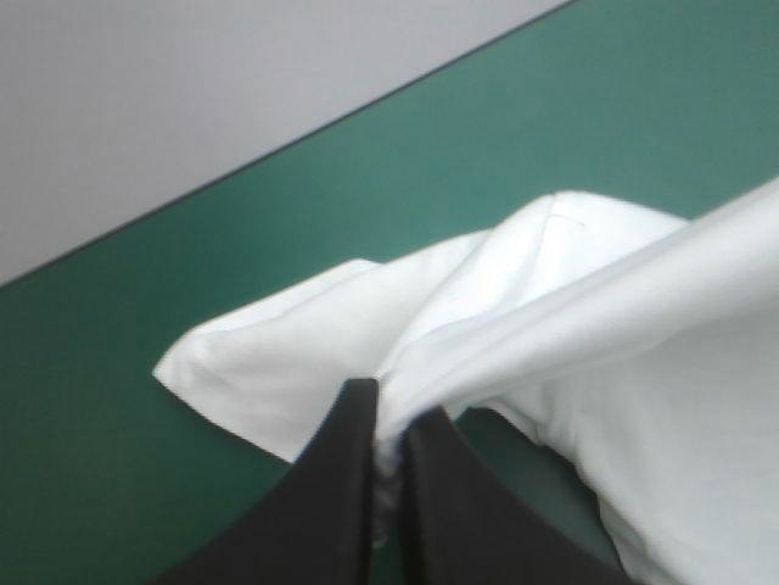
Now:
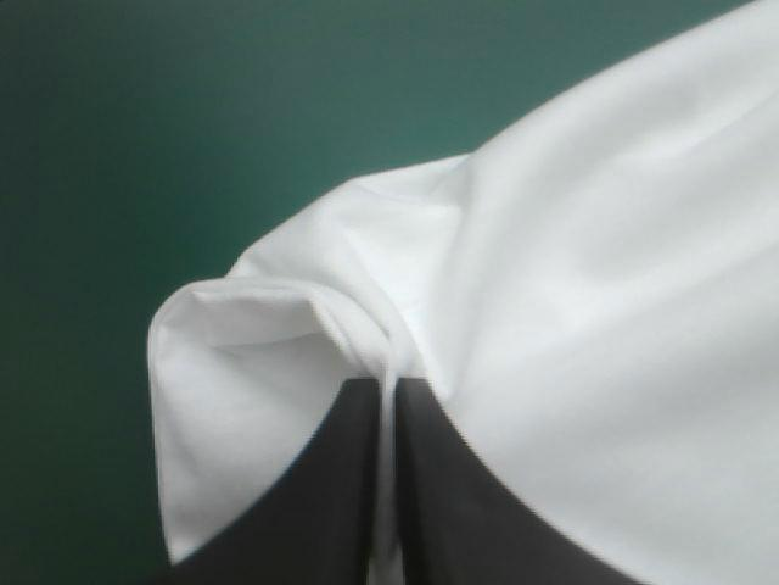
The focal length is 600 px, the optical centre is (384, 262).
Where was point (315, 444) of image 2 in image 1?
on the gripper
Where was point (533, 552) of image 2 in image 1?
on the gripper
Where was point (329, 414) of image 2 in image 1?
on the gripper
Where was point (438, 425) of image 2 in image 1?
on the gripper
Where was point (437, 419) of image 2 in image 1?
on the gripper
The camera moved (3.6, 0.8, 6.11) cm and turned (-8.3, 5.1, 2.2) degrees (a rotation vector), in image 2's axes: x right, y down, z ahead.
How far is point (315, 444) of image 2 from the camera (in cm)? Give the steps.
Match in image 1: it moves with the camera, so can't triangulate
Depth ≈ 9.0 cm
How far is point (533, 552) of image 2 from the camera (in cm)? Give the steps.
Match in image 1: it moves with the camera, so can't triangulate
Depth ≈ 6.3 cm
